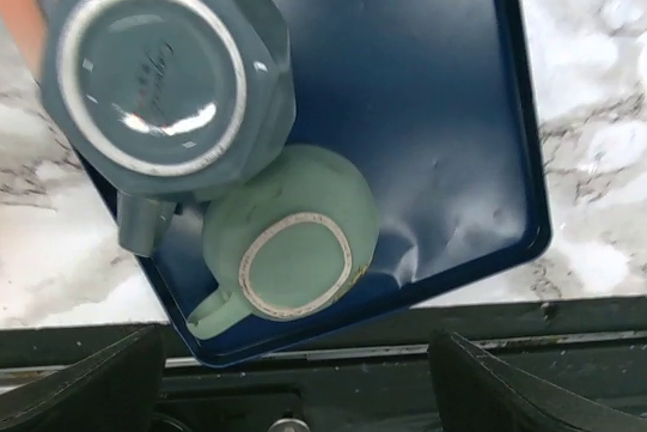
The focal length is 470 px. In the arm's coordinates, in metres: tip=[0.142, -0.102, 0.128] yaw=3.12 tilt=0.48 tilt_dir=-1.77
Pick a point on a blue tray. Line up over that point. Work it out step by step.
Blue tray: pixel (411, 75)
Going straight down, the gripper lands at: (288, 275)
Error right in the picture ≈ 0.065 m
Error up in the picture ≈ 0.078 m
Picture right, in the arm's axes = (cos(yaw), sin(yaw)) = (cos(3.12), sin(3.12)) = (-1.000, 0.022)
Picture up, in the arm's axes = (-sin(yaw), cos(yaw)) = (-0.022, -1.000)
Move = error right * picture right + error up * picture up = 0.065 * (-1.000, 0.022) + 0.078 * (-0.022, -1.000) = (-0.067, -0.077) m
Goal = tip + move = (0.142, -0.102) + (-0.067, -0.077) = (0.075, -0.179) m
Distance to move = sqrt((-0.067)^2 + (-0.077)^2) = 0.102 m
Already lined up (within 0.02 m)? 0.102 >= 0.02, so no
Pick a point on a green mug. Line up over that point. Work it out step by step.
Green mug: pixel (290, 238)
Going straight down, the gripper lands at: (288, 275)
Error right in the picture ≈ 0.002 m
Error up in the picture ≈ 0.016 m
Picture right, in the arm's axes = (cos(yaw), sin(yaw)) = (cos(3.12), sin(3.12)) = (-1.000, 0.022)
Picture up, in the arm's axes = (-sin(yaw), cos(yaw)) = (-0.022, -1.000)
Move = error right * picture right + error up * picture up = 0.002 * (-1.000, 0.022) + 0.016 * (-0.022, -1.000) = (-0.002, -0.016) m
Goal = tip + move = (0.142, -0.102) + (-0.002, -0.016) = (0.140, -0.118) m
Distance to move = sqrt((-0.002)^2 + (-0.016)^2) = 0.016 m
Already lined up (within 0.02 m)? 0.016 < 0.02, so yes
